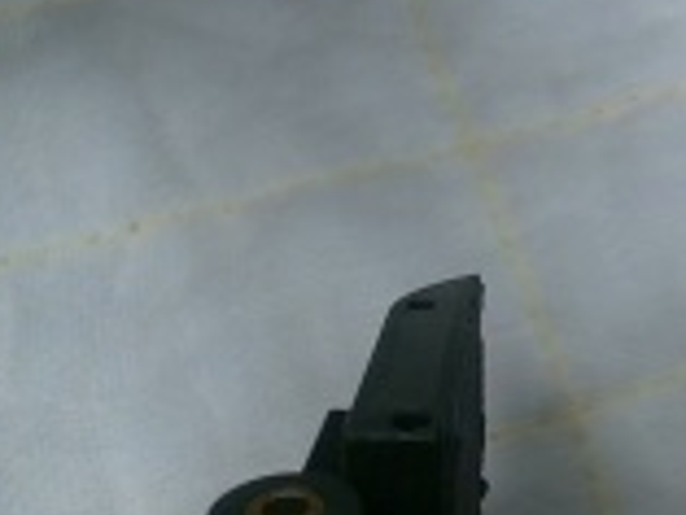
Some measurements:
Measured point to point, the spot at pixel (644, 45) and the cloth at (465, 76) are 3.2 cm apart.
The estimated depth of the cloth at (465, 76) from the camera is 15.7 cm.
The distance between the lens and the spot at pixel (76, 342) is 13.7 cm.
